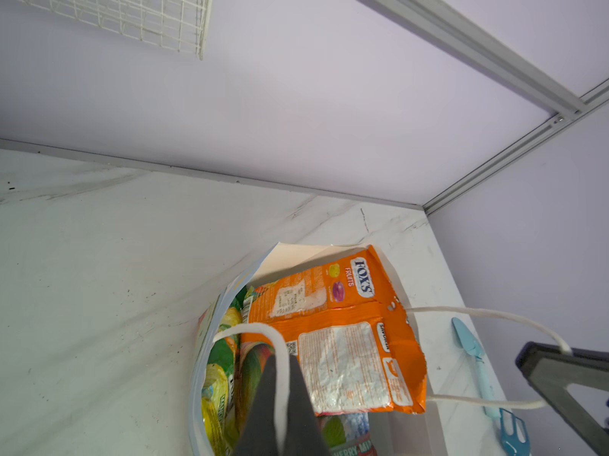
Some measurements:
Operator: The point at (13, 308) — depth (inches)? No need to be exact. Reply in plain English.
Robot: Judging by eye, the point at (13, 308) is 12 inches from the camera.
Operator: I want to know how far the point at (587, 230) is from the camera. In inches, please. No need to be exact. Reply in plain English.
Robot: The point at (587, 230) lies at roughly 24 inches from the camera.
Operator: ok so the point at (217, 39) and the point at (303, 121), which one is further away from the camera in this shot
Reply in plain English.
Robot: In terms of distance to the camera, between the point at (217, 39) and the point at (303, 121) the larger belongs to the point at (303, 121).
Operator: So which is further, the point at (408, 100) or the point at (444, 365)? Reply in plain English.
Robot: Between the point at (408, 100) and the point at (444, 365), the one lying at greater depth is the point at (444, 365).
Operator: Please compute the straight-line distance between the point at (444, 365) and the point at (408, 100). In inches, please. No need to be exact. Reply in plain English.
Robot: The distance of the point at (444, 365) from the point at (408, 100) is about 21 inches.
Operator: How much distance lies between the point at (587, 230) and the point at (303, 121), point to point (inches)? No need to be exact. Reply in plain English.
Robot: The real-world distance between the point at (587, 230) and the point at (303, 121) is approximately 26 inches.
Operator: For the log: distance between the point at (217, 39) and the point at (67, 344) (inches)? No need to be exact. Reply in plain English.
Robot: As the crow flies, the point at (217, 39) to the point at (67, 344) is 17 inches.
